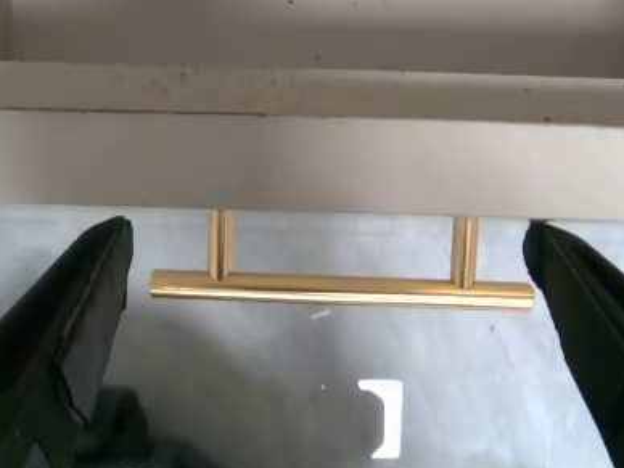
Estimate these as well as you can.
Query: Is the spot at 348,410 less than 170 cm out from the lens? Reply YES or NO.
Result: YES
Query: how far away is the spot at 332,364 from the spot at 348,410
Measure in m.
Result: around 0.068 m
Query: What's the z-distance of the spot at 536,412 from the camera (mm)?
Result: around 692 mm
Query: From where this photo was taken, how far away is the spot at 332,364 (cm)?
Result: around 68.1 cm
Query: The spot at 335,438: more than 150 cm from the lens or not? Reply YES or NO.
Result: NO
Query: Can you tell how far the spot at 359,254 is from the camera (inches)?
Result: around 25.8 in
